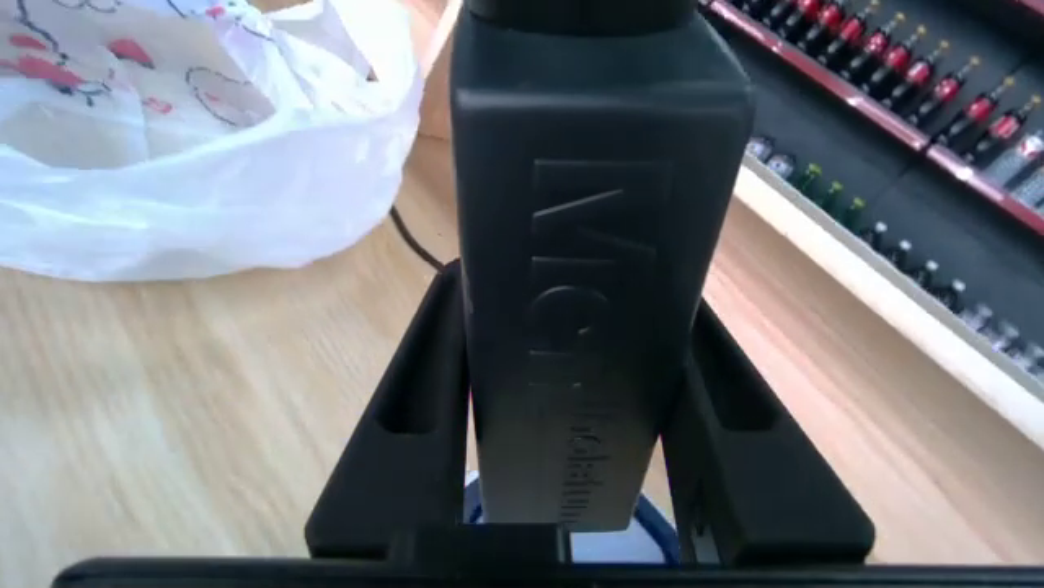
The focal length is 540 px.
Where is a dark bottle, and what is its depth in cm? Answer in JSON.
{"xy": [617, 144], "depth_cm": 6.0}
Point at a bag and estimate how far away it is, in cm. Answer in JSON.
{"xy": [207, 121], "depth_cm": 37.6}
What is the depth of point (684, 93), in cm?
5.8
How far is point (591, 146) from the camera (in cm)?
6.0
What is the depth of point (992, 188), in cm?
184.8
